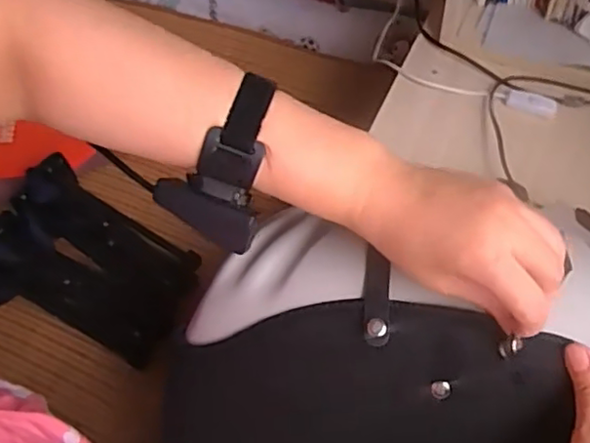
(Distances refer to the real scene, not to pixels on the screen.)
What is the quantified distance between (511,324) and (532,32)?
0.588m

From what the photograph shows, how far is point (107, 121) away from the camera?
362mm

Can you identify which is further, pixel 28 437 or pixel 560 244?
pixel 28 437

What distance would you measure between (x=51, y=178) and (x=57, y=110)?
2.430 ft

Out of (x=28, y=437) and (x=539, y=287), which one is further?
(x=28, y=437)

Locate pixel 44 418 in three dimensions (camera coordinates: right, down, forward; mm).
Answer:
(-208, 163, 517)

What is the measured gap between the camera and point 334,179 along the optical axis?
1.226ft

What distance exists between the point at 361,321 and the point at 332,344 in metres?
0.032

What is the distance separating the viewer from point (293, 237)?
1.546ft

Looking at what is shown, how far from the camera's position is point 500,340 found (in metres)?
0.398

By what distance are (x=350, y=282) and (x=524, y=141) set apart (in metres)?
0.443

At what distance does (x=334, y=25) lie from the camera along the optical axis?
1.259 m

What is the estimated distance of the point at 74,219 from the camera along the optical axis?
40.76 inches

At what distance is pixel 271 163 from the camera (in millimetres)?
370

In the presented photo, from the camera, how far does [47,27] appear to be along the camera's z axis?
0.336m

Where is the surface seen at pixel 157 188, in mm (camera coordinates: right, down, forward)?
(-90, -21, 410)

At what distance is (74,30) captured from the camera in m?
0.342

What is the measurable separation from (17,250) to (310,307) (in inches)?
27.54

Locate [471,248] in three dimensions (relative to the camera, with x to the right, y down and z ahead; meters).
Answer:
(0.094, 0.014, 0.336)

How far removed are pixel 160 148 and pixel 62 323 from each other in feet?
2.349

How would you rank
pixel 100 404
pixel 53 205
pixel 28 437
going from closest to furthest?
pixel 28 437, pixel 100 404, pixel 53 205

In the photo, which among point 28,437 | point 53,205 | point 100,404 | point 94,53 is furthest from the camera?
point 53,205

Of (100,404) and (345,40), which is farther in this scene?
(345,40)
